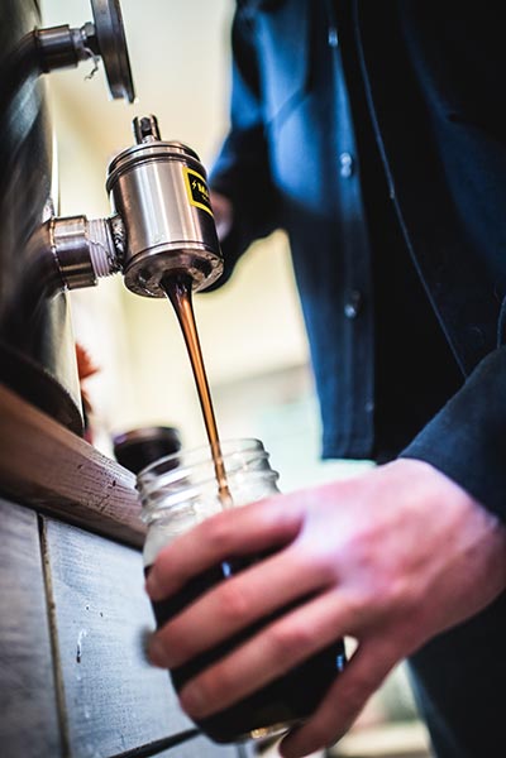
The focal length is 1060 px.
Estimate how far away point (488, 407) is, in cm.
49.0
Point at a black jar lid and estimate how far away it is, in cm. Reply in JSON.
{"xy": [144, 446], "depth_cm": 70.1}
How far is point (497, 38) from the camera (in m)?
0.646
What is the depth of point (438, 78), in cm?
67.0
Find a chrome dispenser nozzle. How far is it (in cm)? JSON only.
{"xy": [146, 220], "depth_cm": 54.0}
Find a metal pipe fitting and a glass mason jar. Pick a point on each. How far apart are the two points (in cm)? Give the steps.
Metal pipe fitting: pixel (84, 250), depth ≈ 54.5 cm
Glass mason jar: pixel (178, 513), depth ≈ 49.5 cm
Offset in the image plane ≈ 13.9 cm
Depth offset = 54.5 - 49.5 = 5.0 cm
Total distance = √(offset in the image plane² + depth offset²) = √(13.9² + 5.0²) = 14.8 cm
